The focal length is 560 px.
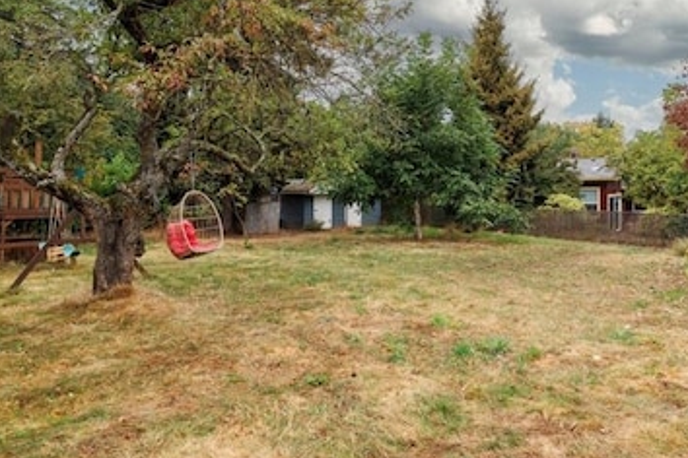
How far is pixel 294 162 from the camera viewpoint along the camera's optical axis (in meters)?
9.08

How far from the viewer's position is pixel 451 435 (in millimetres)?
3543

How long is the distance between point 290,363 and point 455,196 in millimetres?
11198

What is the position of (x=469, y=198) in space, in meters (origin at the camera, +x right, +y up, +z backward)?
(3.58, 0.86, -15.35)

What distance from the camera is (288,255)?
545 inches

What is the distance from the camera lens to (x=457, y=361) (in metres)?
4.96

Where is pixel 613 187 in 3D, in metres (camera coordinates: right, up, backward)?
(13.35, 2.03, -25.66)

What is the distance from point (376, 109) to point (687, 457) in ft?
18.3

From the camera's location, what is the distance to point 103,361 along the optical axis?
5.52 metres

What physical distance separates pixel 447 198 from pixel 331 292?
7829 millimetres

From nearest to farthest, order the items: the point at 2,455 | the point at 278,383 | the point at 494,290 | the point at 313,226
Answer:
the point at 2,455 < the point at 278,383 < the point at 494,290 < the point at 313,226

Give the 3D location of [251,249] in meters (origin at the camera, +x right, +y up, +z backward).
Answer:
(-2.28, -0.47, -15.64)

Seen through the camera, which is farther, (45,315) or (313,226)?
(313,226)

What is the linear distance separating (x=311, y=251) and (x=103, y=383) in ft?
32.6

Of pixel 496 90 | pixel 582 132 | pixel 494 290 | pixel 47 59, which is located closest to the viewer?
pixel 47 59

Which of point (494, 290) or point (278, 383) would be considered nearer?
point (278, 383)

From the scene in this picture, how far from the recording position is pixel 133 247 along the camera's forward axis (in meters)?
7.79

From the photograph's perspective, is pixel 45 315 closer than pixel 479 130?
Yes

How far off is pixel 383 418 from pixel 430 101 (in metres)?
12.8

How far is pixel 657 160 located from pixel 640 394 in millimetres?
18621

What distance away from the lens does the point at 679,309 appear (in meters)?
6.63

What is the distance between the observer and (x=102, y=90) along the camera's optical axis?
6839 millimetres

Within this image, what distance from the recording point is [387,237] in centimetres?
1831
